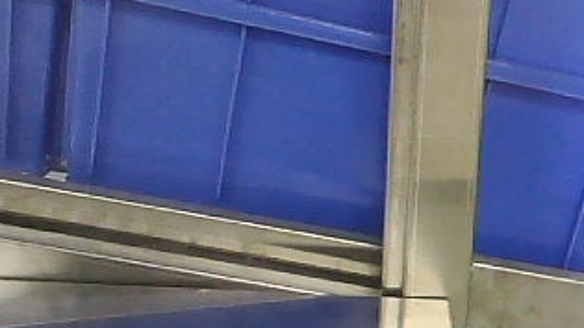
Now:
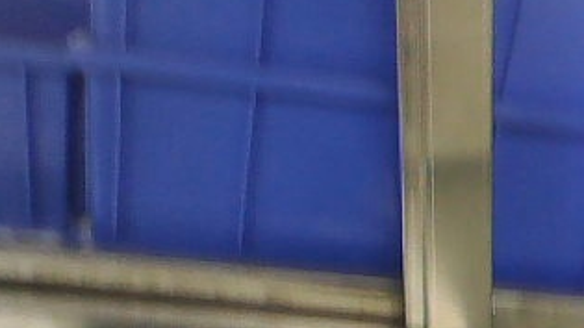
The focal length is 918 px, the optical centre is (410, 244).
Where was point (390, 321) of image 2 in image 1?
[366, 280]
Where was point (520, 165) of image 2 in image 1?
[509, 127]
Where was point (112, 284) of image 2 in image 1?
[83, 216]
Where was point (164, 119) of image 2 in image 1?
[150, 52]
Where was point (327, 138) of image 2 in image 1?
[316, 84]
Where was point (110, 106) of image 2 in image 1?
[95, 34]
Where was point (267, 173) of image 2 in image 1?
[252, 116]
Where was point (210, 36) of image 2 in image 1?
out of view
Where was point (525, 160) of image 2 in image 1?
[515, 122]
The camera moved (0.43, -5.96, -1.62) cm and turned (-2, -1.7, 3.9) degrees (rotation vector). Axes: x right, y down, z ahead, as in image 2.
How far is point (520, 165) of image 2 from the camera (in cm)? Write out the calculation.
Same point in image 1: (509, 127)
Lens distortion: small
Without the rotation = (509, 127) rotated by (2, 1.7, -3.9) degrees = (528, 86)
Parallax in y = 86 - 165 = -79 px
Pixels from centre = 86 - 244 = -158 px
Depth = (focal length * move down - pixels from centre * move ahead) / parallax = (918 * (-5.96) - (-158) * (-1.62)) / (-79) = (-5471.28 - 255.96) / (-79) = -5727.24 / (-79) = 72.5 cm
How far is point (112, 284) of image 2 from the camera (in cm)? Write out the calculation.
Same point in image 1: (83, 216)
Lens distortion: small
Without the rotation = (83, 216) rotated by (2, 1.7, -3.9) degrees = (111, 206)
Parallax in y = 206 - 284 = -78 px
Pixels from centre = 206 - 244 = -38 px
Depth = (focal length * move down - pixels from centre * move ahead) / parallax = (918 * (-5.96) - (-38) * (-1.62)) / (-78) = (-5471.28 - 61.56) / (-78) = -5532.84 / (-78) = 70.9 cm
